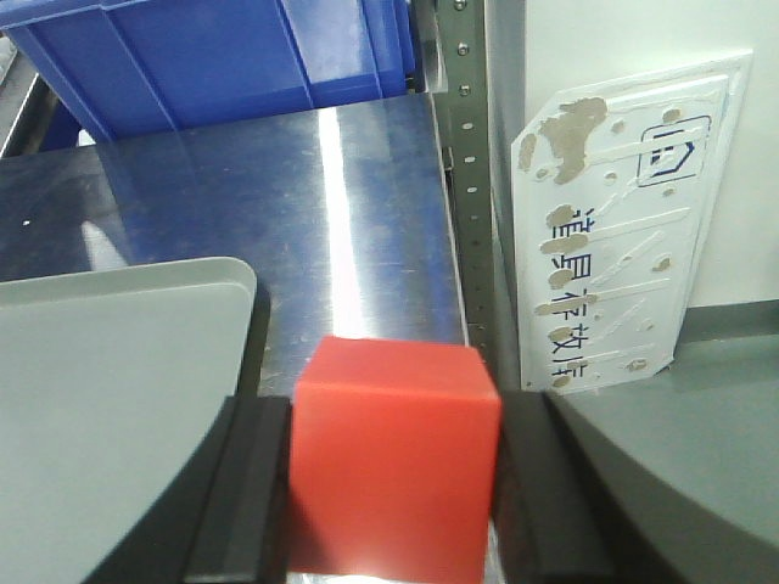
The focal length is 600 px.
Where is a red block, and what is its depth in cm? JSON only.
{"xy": [396, 419], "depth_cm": 9.6}
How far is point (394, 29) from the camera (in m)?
0.508
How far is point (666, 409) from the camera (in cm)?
112.5
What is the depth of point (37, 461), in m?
0.337
